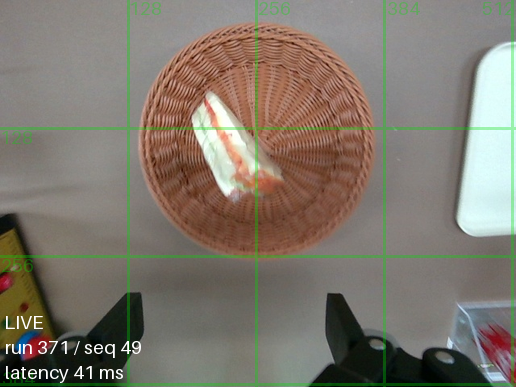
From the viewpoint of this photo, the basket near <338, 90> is 14.9 inches away.
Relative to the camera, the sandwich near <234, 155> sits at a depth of 13.2 inches.
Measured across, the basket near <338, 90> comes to 11.4 inches.
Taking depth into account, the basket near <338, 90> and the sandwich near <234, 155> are 6.1 inches apart.
